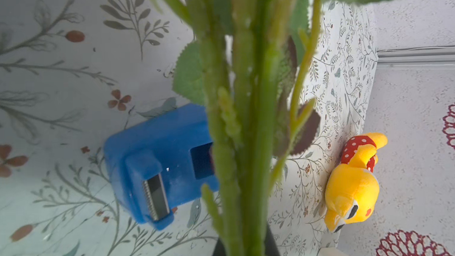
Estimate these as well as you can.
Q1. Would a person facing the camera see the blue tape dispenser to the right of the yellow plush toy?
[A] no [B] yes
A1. B

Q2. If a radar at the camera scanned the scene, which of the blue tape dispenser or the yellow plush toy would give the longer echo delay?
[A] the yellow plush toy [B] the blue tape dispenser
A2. A

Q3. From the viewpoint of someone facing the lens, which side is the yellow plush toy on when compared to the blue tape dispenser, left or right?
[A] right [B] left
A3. B

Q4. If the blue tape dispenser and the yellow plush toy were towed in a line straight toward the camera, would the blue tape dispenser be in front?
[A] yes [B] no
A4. A

